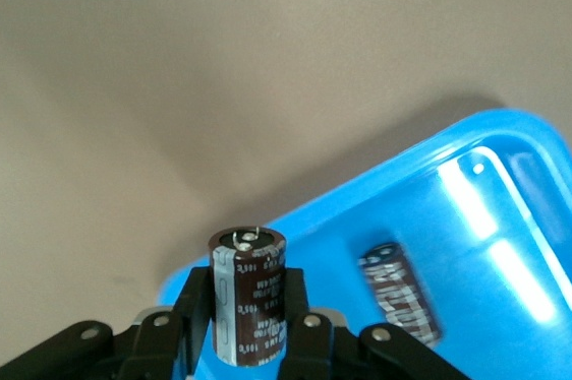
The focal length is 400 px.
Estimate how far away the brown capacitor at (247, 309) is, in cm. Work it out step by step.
Real size ≈ 5.2 cm
Endpoints: (247, 227), (247, 366)
Apparent size = 366 - 227 = 139 px
Depth = focal length × real size / apparent size = 400 × 5.2 / 139 = 15.0 cm
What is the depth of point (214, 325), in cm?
15.2
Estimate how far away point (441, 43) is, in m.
0.23
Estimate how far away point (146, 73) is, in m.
0.26
